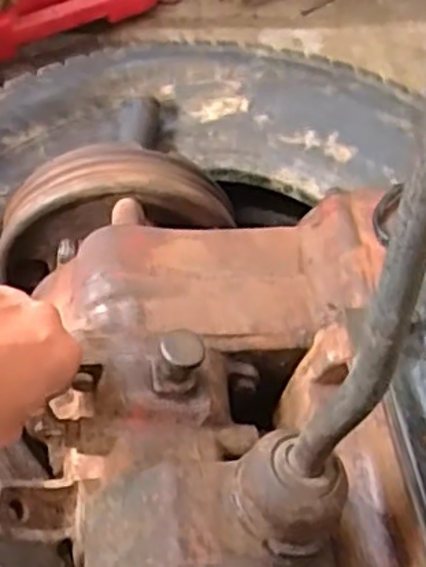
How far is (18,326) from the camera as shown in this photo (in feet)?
1.47

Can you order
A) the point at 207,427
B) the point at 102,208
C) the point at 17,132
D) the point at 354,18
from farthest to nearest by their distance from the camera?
the point at 354,18, the point at 17,132, the point at 102,208, the point at 207,427

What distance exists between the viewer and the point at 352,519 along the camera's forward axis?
1.552 ft

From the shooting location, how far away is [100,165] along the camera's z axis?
2.147ft

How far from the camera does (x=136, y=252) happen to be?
0.58 m

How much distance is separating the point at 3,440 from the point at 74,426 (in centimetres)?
6.2

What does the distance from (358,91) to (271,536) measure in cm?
48.8

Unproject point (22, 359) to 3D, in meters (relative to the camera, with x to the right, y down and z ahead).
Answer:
(-0.105, 0.042, 0.436)

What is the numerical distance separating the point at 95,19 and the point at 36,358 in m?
0.72

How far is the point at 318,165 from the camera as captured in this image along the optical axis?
0.77 meters

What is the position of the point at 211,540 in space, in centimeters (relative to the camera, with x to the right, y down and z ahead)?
(-0.1, 13.6, 43.1)

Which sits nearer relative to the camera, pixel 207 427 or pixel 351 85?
pixel 207 427

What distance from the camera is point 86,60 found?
2.729 feet

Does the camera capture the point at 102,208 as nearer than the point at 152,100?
Yes

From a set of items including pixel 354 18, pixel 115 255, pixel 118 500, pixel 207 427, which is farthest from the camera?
pixel 354 18

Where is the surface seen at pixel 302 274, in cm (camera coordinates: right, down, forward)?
(6.5, -0.7, 59.4)

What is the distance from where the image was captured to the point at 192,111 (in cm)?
79.5

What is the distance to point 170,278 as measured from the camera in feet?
1.90

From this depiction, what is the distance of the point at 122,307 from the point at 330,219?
172 mm

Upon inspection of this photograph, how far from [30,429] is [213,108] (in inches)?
15.18

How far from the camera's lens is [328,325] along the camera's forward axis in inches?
20.88

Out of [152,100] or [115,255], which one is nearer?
[115,255]

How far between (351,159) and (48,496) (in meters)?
0.41
